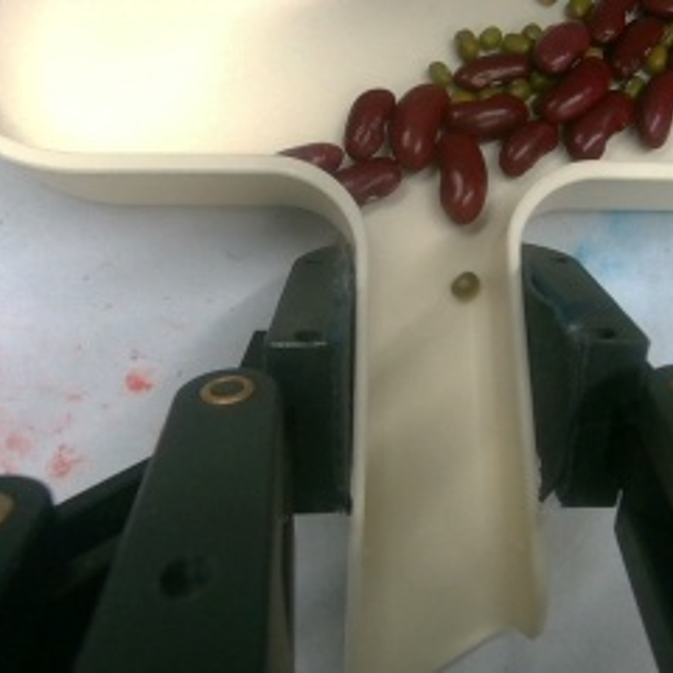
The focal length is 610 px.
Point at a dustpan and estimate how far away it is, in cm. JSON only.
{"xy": [225, 85], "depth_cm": 11.1}
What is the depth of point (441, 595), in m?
0.092
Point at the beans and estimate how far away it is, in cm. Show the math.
Position in the image: (562, 85)
Edges: (549, 119), (605, 63)
Size in the image = √((605 − 549)² + (119 − 63)²) = 79 px
Physical size ≈ 1.5 cm
Depth = focal length × physical size / size in the image = 610 × 1.5 / 79 = 11.6 cm
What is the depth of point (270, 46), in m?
0.113
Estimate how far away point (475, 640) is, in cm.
9.0
